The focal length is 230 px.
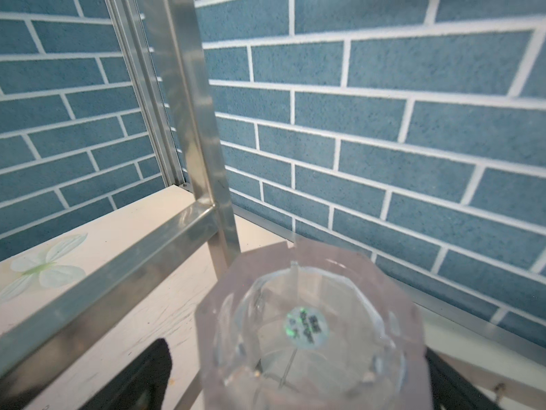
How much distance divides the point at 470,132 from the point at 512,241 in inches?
3.71

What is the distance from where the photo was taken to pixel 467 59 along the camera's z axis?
0.541ft

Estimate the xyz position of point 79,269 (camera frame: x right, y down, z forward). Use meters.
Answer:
(-0.242, 0.076, 0.295)

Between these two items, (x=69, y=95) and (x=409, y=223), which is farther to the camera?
(x=69, y=95)

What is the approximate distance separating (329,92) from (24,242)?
48.9cm

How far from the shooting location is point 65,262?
12.09 inches

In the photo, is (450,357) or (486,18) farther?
(450,357)

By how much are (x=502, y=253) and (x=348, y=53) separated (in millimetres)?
216

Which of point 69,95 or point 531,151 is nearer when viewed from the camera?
point 531,151

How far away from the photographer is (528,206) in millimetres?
172

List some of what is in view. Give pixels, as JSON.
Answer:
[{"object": "clear faceted tumbler", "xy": [309, 330]}]

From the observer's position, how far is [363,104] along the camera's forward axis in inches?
8.75

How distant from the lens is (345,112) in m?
0.237

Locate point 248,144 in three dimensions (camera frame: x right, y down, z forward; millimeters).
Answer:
(-36, -83, 350)

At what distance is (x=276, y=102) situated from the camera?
286mm

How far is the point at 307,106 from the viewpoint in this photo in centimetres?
26.1

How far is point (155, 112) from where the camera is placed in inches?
17.64

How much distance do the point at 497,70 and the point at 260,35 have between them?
218mm
